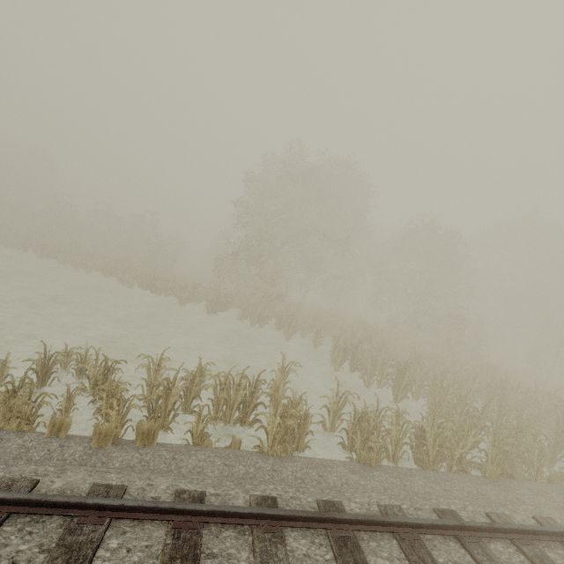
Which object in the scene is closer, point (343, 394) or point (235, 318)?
point (343, 394)

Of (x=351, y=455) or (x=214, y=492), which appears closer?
(x=214, y=492)

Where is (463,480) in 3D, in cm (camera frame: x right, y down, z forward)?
(450, 492, 698)

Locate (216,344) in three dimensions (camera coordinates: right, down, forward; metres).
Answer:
(-3.53, 3.34, 15.17)

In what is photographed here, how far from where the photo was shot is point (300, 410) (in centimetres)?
762

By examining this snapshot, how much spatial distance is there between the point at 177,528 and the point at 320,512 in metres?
2.19

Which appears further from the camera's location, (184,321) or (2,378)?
(184,321)

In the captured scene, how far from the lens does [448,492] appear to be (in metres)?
6.39

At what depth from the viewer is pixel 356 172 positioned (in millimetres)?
27094

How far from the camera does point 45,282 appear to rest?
20469mm

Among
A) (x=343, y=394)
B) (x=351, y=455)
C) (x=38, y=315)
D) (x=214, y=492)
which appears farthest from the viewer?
(x=38, y=315)

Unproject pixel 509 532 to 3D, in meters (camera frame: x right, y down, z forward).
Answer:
(4.25, 4.68, 5.27)

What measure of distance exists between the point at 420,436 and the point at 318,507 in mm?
5069

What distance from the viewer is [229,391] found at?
786 centimetres

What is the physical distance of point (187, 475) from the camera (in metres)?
5.10

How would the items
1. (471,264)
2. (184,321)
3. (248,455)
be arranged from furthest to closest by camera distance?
(471,264) → (184,321) → (248,455)

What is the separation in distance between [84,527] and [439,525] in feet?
18.3

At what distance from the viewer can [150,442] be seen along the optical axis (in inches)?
227

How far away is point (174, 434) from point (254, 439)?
221cm

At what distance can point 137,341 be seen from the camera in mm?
13203

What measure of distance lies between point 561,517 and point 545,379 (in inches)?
881

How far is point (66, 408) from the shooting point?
6680mm
